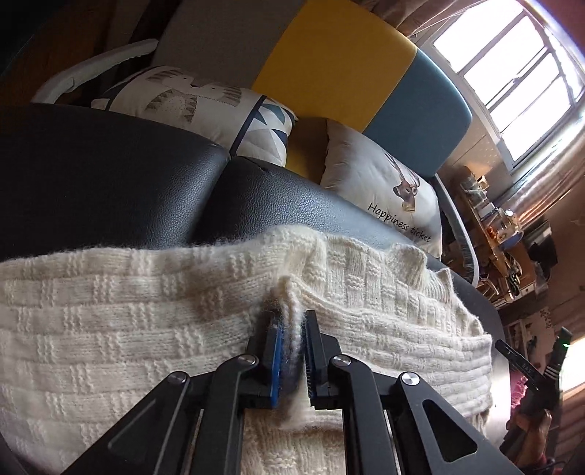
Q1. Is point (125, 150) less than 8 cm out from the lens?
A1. no

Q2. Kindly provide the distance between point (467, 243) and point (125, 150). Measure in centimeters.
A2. 84.0 cm

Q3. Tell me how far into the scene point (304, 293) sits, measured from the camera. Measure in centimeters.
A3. 13.3 cm

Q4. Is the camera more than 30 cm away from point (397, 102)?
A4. yes

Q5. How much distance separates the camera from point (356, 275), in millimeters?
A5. 175 mm

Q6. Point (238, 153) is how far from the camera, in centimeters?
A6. 39.1 cm

